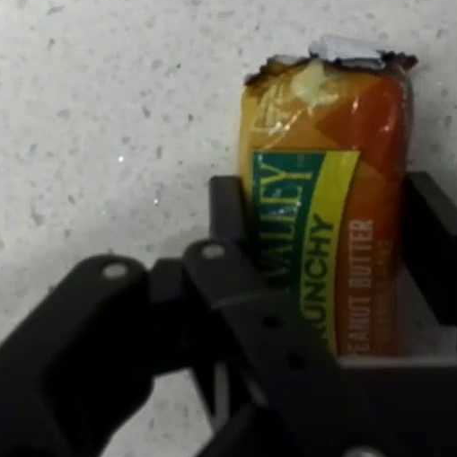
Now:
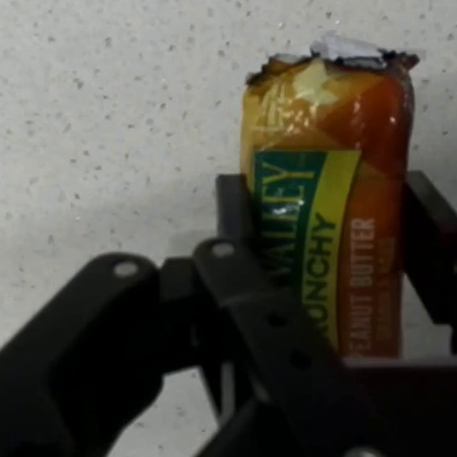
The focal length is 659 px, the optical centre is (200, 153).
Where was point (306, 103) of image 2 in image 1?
moved
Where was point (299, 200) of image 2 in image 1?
moved
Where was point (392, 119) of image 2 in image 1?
moved
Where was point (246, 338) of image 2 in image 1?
on the gripper
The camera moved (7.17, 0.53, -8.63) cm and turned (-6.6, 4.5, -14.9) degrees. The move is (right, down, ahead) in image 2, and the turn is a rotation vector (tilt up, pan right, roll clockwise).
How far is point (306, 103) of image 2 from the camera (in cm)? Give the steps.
In image 1: it moved, so can't triangulate
Depth by eye ~ 15.5 cm
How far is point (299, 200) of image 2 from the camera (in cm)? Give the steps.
In image 1: it moved, so can't triangulate
Depth by eye ~ 15.5 cm
